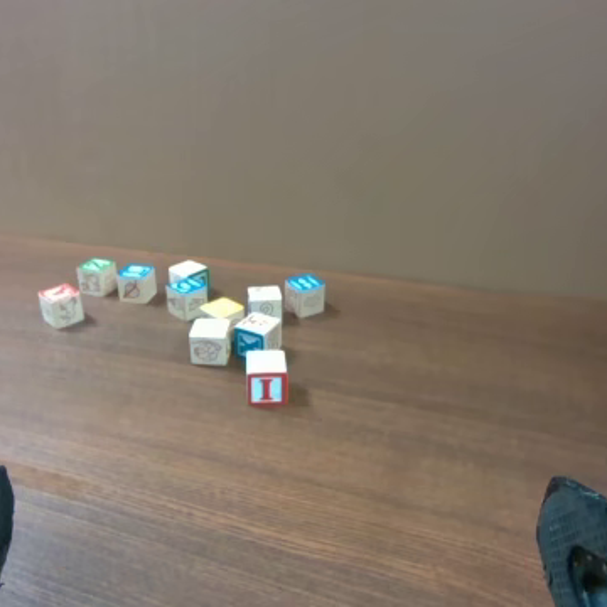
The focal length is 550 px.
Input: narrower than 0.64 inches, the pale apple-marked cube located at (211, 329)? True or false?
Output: False
